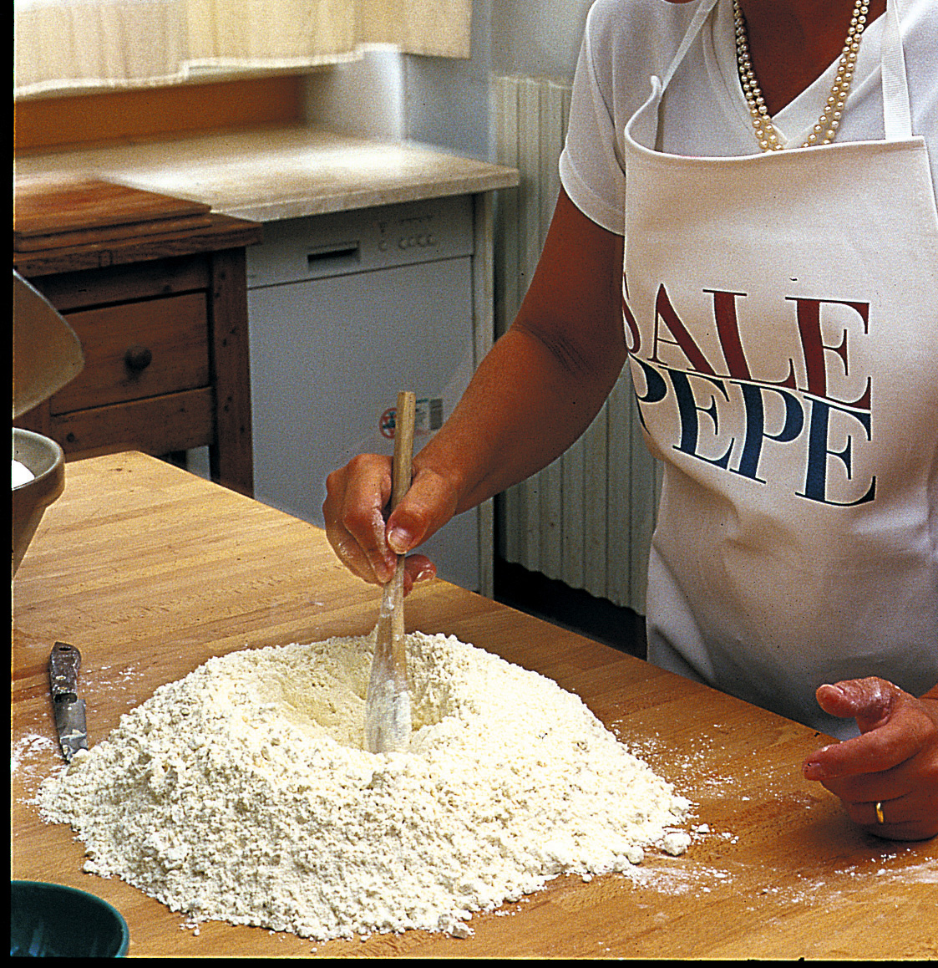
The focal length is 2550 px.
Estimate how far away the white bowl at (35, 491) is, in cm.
272.3
